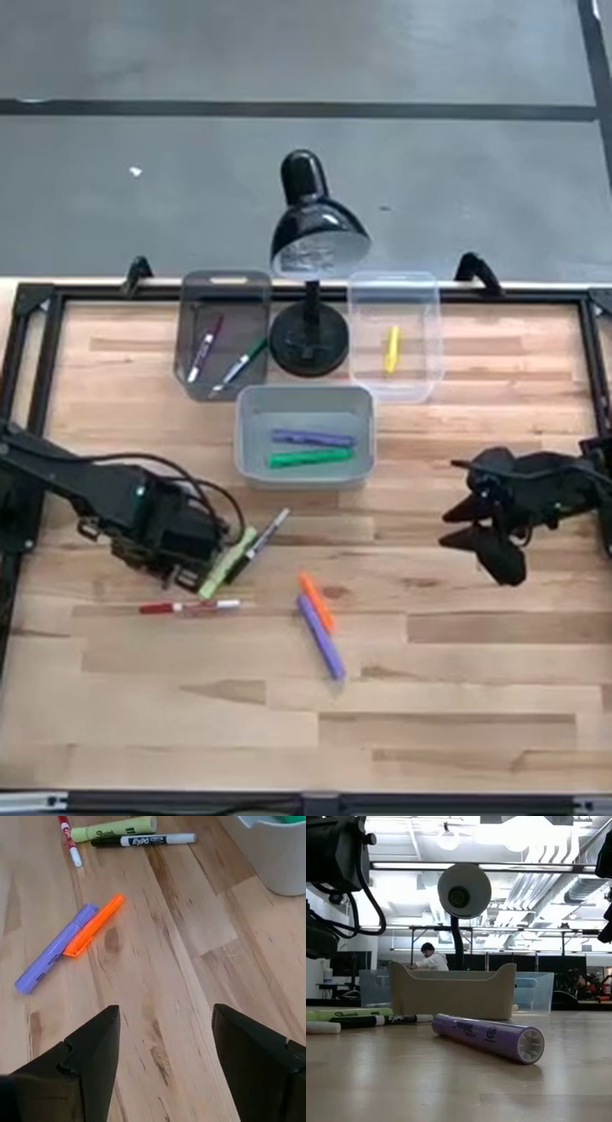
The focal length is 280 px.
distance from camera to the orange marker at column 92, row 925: 0.29 m
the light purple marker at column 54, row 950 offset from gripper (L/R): left: 0.10 m
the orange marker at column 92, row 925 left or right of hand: left
